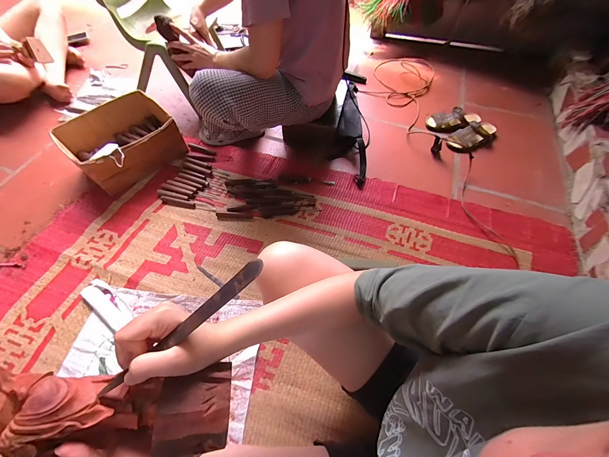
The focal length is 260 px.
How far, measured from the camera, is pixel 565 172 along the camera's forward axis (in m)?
1.03

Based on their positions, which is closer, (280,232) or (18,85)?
(280,232)

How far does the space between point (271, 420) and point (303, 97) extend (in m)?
0.90

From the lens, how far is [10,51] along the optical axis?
101.0 centimetres

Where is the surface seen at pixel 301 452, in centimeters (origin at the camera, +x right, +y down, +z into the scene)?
(-0.5, 32.1, 37.6)

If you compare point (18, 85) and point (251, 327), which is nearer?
point (251, 327)

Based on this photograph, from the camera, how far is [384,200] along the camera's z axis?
36.48 inches

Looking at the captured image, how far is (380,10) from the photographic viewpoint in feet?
3.98

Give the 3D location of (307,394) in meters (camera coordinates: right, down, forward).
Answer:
(0.007, 0.396, 0.627)

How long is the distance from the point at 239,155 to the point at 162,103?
1.540ft

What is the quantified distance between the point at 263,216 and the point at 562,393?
793mm

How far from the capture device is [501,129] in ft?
3.51

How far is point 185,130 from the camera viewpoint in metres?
1.10

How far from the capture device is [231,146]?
1.04 m

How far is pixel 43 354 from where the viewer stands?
2.168 ft

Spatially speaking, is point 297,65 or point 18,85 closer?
point 297,65

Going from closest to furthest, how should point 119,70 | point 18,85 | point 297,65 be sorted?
point 297,65
point 18,85
point 119,70

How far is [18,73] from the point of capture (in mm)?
1039

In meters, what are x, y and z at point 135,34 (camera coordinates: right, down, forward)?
(-0.636, -0.730, 0.986)

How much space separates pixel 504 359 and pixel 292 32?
2.679ft

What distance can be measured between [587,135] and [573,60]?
43.8cm

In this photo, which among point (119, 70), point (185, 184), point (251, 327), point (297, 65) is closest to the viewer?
point (251, 327)

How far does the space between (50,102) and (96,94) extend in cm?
17.8
